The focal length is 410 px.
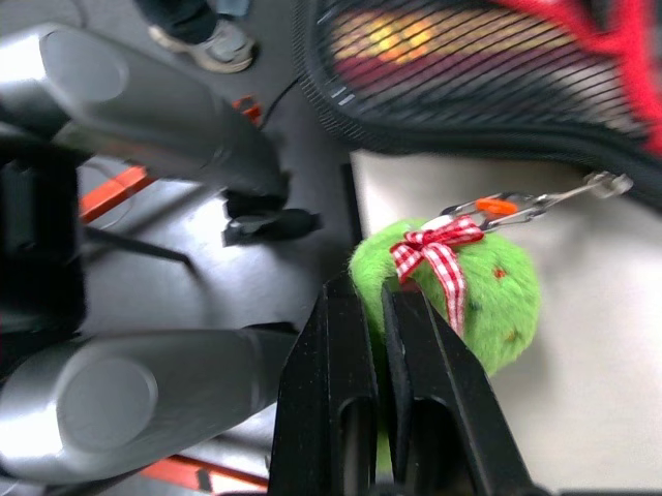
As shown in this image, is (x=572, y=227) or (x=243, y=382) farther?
(x=243, y=382)

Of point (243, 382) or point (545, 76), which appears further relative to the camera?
point (243, 382)

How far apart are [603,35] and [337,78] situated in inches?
3.69

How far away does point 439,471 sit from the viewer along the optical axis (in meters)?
0.062

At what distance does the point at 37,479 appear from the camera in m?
0.237

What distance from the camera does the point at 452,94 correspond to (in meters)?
0.142

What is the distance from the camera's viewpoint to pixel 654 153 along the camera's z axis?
13.1 cm

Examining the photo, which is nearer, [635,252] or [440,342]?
[440,342]

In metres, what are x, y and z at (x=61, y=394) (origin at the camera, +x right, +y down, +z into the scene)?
(-0.154, 0.085, 0.234)

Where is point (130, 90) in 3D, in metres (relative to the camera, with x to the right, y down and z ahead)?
(-0.144, -0.117, 0.298)

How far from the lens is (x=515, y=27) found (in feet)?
0.476

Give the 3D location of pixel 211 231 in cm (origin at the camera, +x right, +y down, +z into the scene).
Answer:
(-24.5, -3.5, 87.7)

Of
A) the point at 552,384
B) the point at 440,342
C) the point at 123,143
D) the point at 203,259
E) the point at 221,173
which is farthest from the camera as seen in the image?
the point at 203,259

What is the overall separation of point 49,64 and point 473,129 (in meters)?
0.267

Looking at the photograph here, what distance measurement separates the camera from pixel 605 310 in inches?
5.49

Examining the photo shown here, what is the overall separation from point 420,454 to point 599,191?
0.122 metres

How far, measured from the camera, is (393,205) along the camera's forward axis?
143 mm

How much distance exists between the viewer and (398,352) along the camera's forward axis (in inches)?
2.78

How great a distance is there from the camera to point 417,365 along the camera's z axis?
0.067 meters

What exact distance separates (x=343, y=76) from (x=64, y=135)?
23.7 cm

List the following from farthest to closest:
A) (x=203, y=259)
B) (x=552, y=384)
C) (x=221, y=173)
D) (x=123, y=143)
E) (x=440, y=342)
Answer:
(x=203, y=259)
(x=221, y=173)
(x=123, y=143)
(x=552, y=384)
(x=440, y=342)

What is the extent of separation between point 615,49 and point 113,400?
0.305 metres

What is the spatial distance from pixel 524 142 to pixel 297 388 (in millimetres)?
119
